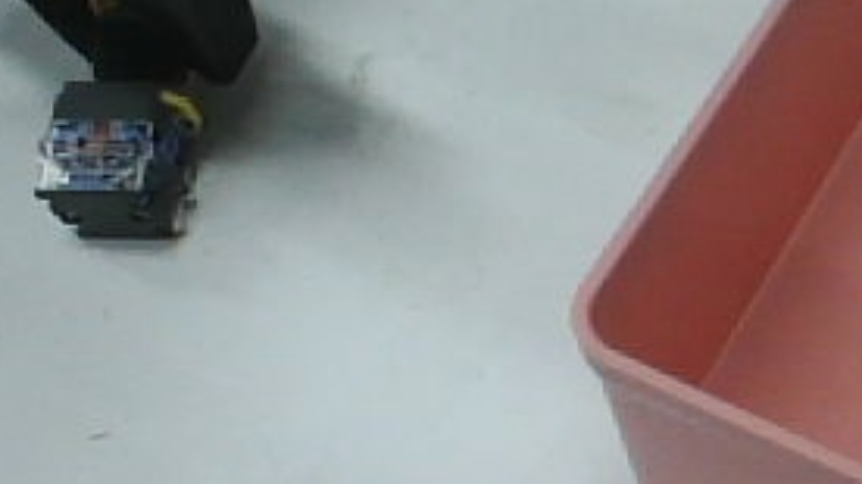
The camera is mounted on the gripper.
the button at <120, 151> width estimate - 4.4 centimetres
the button at <120, 151> vs the bin at <804, 476> closest - the bin
